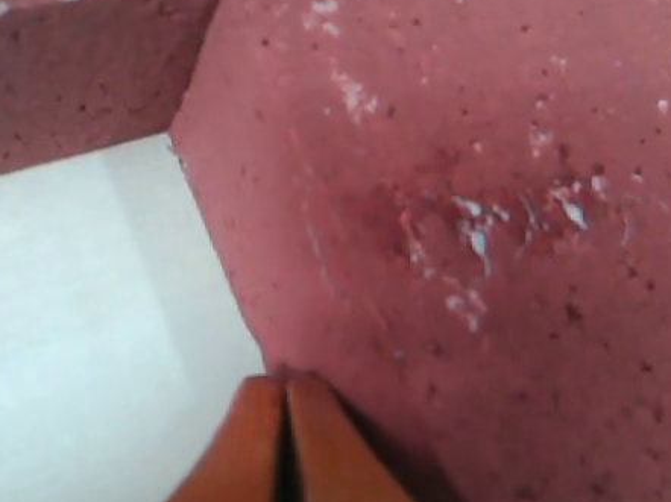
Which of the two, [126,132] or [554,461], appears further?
[126,132]

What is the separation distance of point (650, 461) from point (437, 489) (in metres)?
0.028

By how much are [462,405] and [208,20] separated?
67 mm

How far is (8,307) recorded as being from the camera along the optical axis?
12.5 centimetres

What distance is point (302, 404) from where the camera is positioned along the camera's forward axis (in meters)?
0.103

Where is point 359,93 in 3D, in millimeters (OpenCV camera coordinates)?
(3, -22, 104)

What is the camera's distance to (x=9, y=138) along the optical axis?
0.394 feet

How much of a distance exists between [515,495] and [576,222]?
3.8 centimetres

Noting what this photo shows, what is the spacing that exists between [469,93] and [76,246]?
0.074m

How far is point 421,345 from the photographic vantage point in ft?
0.322

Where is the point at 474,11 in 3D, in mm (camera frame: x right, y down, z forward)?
(21, -37, 118)

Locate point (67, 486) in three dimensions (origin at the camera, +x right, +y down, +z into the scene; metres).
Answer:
(-0.044, 0.038, 0.120)

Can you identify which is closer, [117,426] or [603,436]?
[603,436]

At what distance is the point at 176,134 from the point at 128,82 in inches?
0.91

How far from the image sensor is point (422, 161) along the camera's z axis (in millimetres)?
103

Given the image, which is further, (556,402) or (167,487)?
(167,487)

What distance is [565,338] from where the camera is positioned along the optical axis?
0.335 feet

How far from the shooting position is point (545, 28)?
121mm

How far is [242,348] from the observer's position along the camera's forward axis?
0.139 meters

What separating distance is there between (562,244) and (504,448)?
2.9 cm

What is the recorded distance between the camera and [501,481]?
0.312 feet
